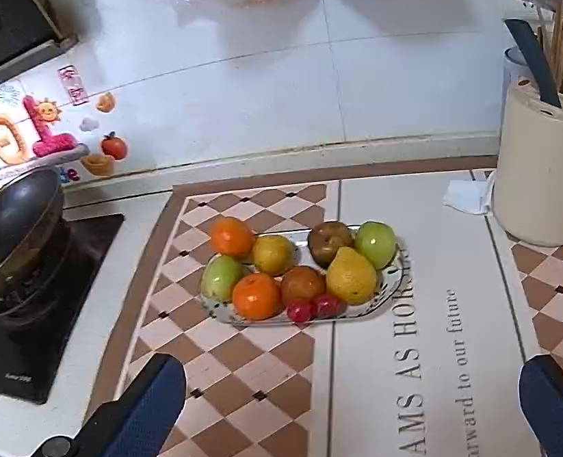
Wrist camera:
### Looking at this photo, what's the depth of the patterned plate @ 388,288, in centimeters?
51.2 cm

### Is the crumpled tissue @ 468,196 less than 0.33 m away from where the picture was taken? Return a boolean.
false

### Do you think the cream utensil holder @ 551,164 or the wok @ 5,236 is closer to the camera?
the cream utensil holder

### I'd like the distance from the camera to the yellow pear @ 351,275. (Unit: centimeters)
48.7 cm

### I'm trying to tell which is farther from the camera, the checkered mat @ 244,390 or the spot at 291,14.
the spot at 291,14

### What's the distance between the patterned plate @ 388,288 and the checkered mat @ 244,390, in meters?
0.219 m

